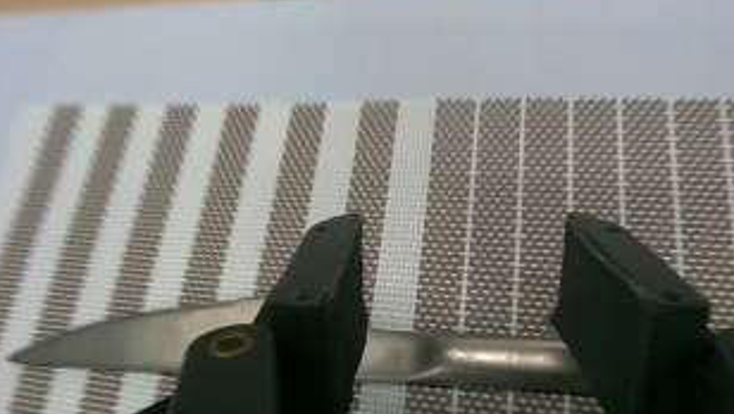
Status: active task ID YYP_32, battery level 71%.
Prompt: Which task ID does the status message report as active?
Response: YYP_32

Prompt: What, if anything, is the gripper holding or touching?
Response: The jaws are positioned over a metal knife, although it is not clear whether they are touching it.

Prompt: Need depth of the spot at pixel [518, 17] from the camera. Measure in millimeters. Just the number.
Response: 156

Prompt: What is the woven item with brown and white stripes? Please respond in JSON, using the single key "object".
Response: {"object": "placemat"}

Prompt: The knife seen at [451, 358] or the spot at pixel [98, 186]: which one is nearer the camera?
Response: knife seen at [451, 358]

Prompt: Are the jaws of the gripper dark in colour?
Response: Yes, they are.

